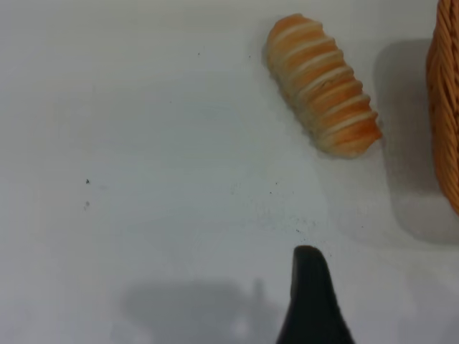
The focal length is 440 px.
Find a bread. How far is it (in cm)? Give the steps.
Pixel: (319, 86)
Endpoints: (279, 20), (361, 152)
Apparent span = √((361 − 279)² + (152 − 20)²) = 155 px
True span ≈ 14.7 cm
Distance from the camera = focal length × true span ÷ apparent span = 440 × 14.7 ÷ 155 = 41.7 cm
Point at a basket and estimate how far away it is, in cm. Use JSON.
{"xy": [443, 51], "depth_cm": 34.2}
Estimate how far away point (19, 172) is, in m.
0.395
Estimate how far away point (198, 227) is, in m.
0.394
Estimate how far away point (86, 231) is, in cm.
38.6
